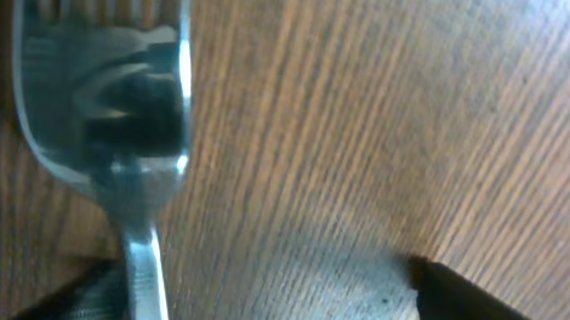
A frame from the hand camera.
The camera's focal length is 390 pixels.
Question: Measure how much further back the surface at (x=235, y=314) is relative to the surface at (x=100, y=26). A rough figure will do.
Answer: Approximately 42 mm

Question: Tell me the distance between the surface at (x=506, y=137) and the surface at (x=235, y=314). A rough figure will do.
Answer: Approximately 77 mm

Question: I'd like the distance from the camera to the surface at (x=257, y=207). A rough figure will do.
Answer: Approximately 89 mm

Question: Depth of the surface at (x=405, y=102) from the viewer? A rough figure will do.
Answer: Approximately 79 mm

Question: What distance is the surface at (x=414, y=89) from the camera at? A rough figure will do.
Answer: Approximately 78 mm

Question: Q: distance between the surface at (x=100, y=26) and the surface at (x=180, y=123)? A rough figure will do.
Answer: Approximately 21 mm

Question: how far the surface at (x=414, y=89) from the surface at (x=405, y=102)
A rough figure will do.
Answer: Approximately 3 mm

